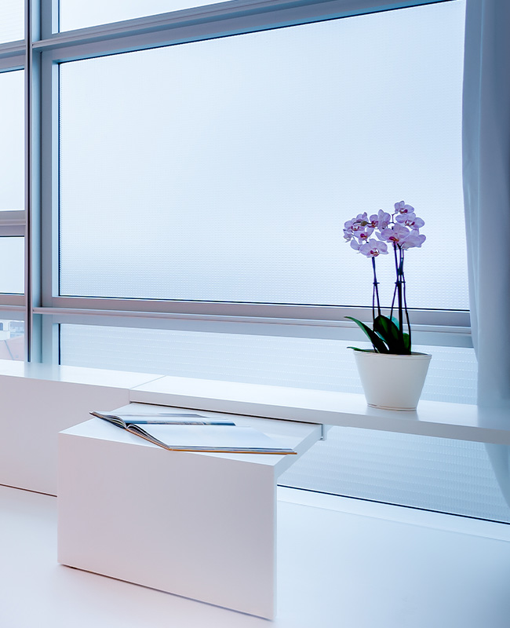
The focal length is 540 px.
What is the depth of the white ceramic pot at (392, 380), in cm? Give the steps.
Edge pixels: (354, 358), (431, 358)
True size: about 19.1 cm
Size in the image = 431 - 354 = 77 px
Depth = focal length * true size / size in the image = 540 * 19.1 / 77 = 133.9 cm
